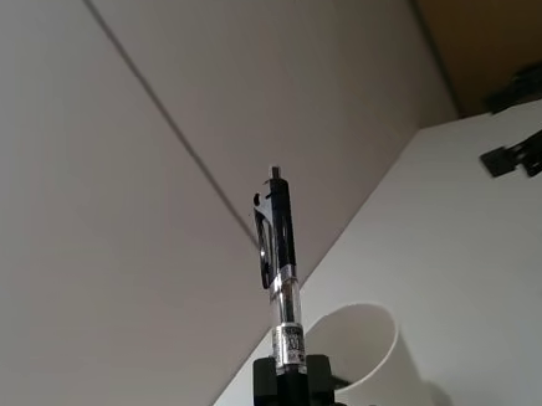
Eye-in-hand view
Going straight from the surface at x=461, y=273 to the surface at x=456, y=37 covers 548 mm.
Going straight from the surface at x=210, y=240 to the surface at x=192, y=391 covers 186 mm.
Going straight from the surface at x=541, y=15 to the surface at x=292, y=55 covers 408 mm.
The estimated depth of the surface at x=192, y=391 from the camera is 585 mm.
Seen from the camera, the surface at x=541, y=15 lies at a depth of 783 mm.
